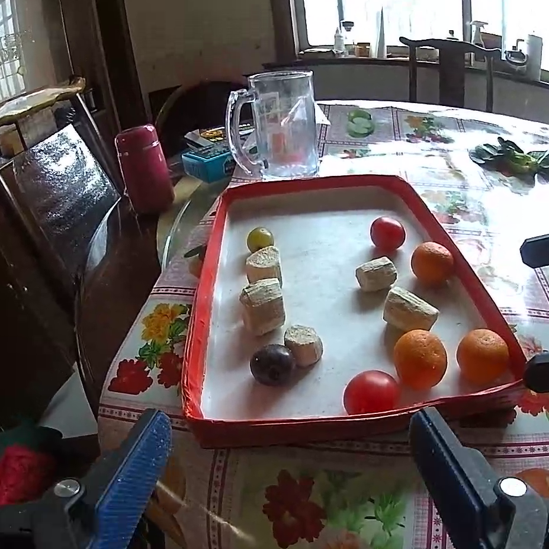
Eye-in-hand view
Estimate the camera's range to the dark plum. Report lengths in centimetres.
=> Depth: 21.8 centimetres.
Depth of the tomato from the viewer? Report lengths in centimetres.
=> Somewhere near 19.0 centimetres.
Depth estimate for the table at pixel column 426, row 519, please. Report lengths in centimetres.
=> It's 15.7 centimetres away.
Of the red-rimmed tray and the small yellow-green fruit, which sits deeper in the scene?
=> The small yellow-green fruit.
